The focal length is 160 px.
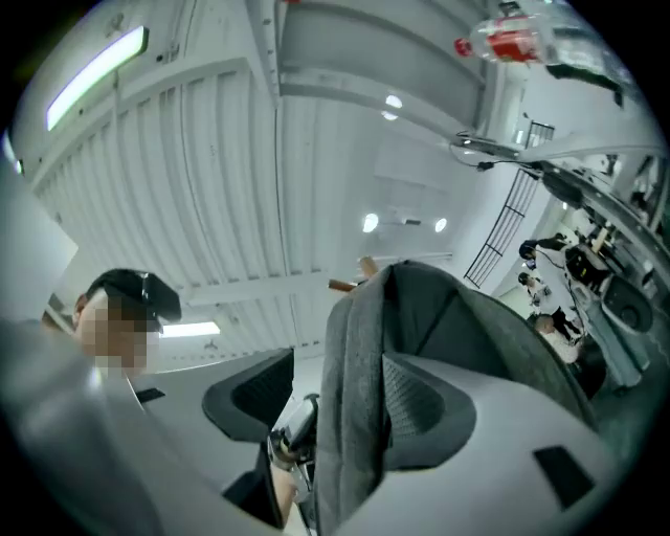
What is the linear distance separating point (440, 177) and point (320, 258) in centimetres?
471.8

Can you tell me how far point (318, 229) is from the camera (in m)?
1.591

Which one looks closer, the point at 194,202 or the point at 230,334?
the point at 194,202

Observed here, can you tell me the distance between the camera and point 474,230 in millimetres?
5193

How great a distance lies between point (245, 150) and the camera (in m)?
0.949

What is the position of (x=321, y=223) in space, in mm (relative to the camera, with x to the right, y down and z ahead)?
(-144, -490, 1557)

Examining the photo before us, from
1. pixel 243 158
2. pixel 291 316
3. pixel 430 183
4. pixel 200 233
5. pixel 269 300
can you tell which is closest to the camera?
pixel 243 158

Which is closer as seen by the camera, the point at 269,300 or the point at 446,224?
the point at 269,300

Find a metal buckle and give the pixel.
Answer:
(288, 430)

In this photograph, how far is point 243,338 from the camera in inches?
94.38

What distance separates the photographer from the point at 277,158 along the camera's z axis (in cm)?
107.0

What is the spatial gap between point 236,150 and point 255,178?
0.914 ft

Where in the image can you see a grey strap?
(352, 398)

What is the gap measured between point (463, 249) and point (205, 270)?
27.131 feet

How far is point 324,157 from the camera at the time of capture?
116.5 centimetres

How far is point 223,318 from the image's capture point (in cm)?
198.0

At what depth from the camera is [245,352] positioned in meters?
2.684

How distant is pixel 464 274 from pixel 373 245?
14.397ft

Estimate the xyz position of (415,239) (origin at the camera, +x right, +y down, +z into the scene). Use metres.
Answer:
(2.941, -1.233, 5.516)
